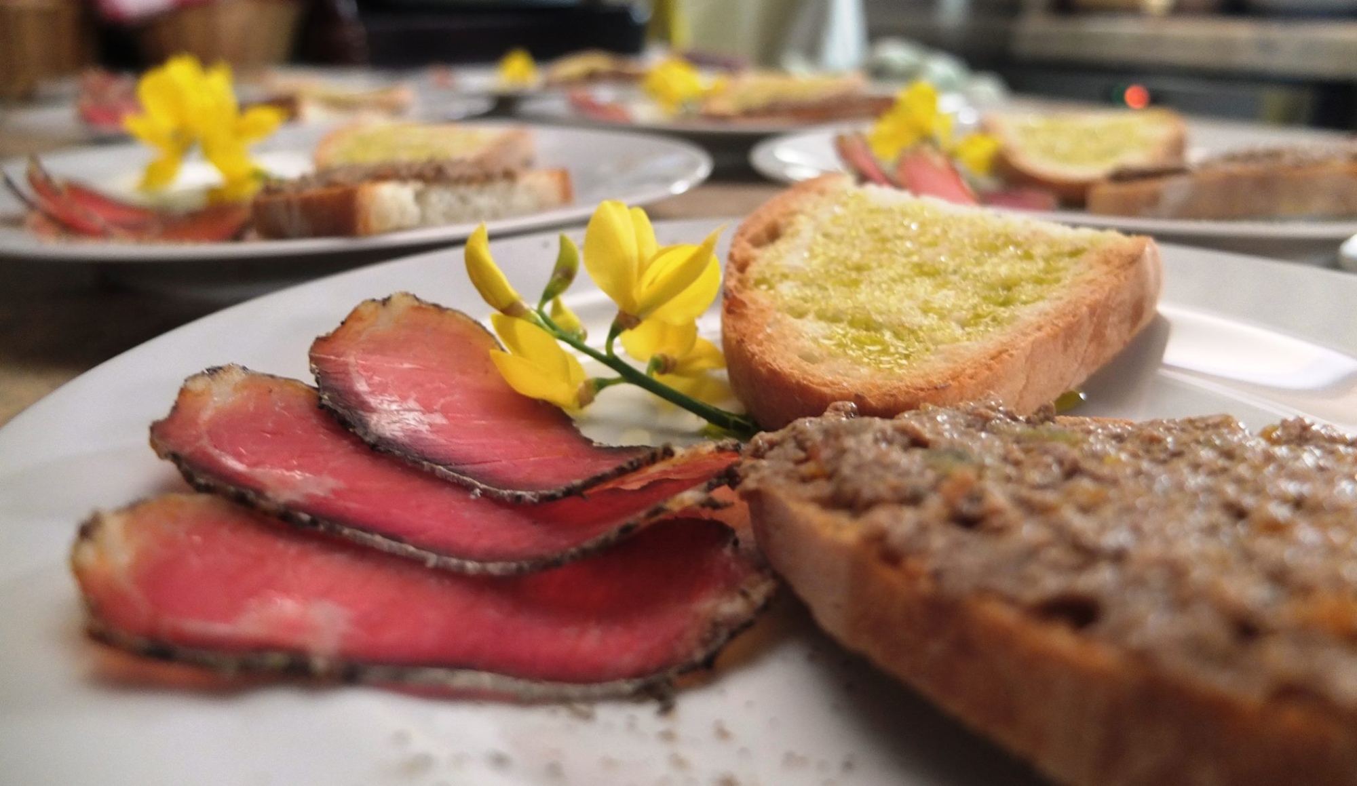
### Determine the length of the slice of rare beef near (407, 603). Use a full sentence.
The longest measurement of the slice of rare beef near (407, 603) is around 8.1 cm.

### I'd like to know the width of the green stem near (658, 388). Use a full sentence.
The span of the green stem near (658, 388) from edge to edge is 0.2 cm.

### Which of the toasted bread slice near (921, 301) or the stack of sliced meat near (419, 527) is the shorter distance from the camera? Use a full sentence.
For the toasted bread slice near (921, 301) versus the stack of sliced meat near (419, 527), closer to the camera is the stack of sliced meat.

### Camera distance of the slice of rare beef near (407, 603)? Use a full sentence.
The image puts the slice of rare beef near (407, 603) at a depth of 13.3 cm.

